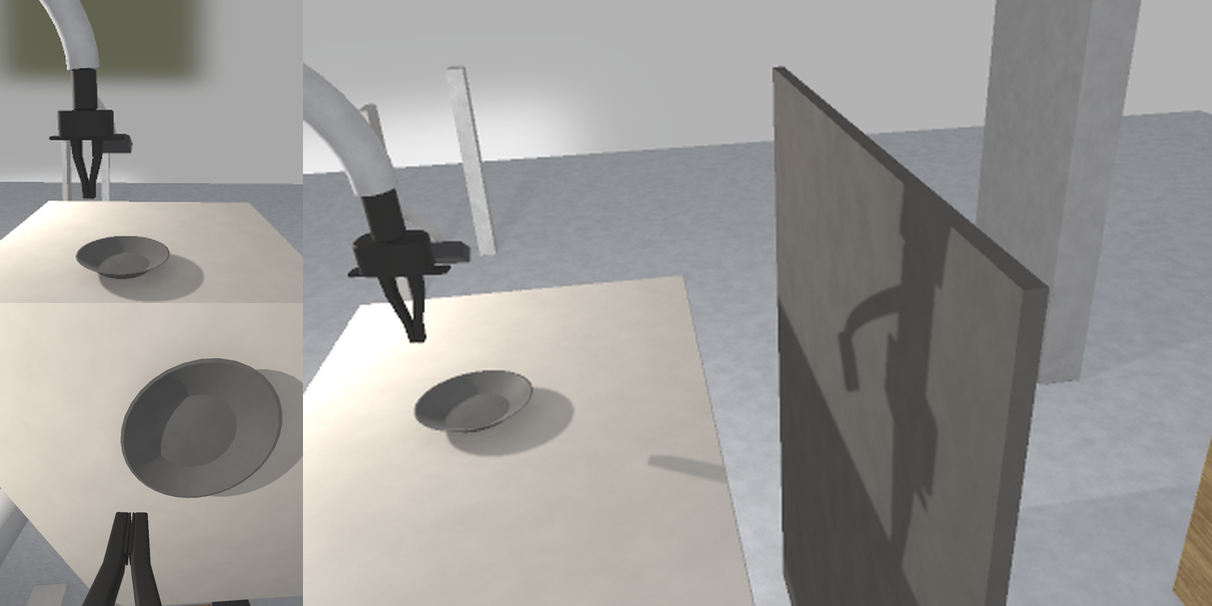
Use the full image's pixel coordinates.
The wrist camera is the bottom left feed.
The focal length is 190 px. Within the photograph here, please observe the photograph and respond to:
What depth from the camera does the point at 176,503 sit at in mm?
280

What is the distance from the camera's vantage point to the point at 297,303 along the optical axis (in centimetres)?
14.8

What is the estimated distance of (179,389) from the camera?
17.5cm

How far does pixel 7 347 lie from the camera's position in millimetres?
163

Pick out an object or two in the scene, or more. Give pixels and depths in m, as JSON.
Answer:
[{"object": "plate", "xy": [201, 428], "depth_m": 0.205}]

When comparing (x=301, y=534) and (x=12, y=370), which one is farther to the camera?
(x=301, y=534)

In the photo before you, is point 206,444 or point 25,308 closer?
point 25,308

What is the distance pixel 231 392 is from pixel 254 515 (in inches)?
8.40

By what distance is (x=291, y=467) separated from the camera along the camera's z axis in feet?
0.798

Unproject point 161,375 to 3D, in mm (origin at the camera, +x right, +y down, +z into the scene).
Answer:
(8, -64, 155)

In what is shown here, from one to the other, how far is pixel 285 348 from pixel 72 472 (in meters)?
0.260

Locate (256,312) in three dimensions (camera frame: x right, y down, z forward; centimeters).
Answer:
(8.3, -11.3, 15.1)

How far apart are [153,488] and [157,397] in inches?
4.23

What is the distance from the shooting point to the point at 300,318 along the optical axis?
0.153 meters

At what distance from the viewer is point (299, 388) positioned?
18.5cm

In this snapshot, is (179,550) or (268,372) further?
(179,550)

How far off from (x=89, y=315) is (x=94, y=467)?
0.157 metres

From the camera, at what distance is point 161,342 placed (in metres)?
0.162
